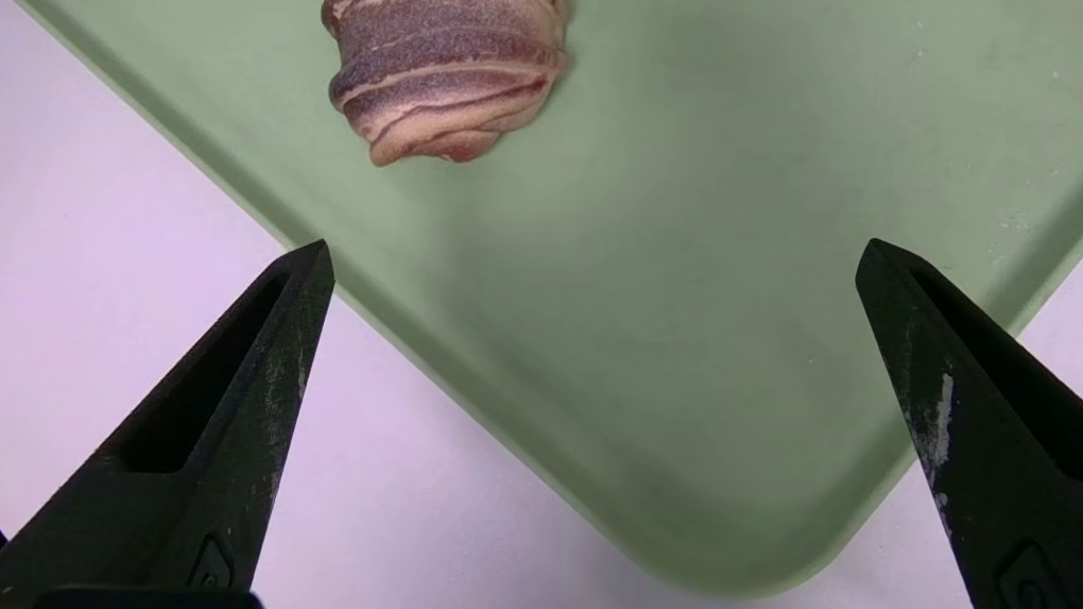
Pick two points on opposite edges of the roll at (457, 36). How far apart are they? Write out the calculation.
True size: about 6.5 cm
Edge pixels: (331, 36), (566, 36)
Size in pixels = 566 - 331 = 235 px
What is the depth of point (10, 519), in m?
0.234
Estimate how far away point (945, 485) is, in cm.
9.0
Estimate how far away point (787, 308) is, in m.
0.184
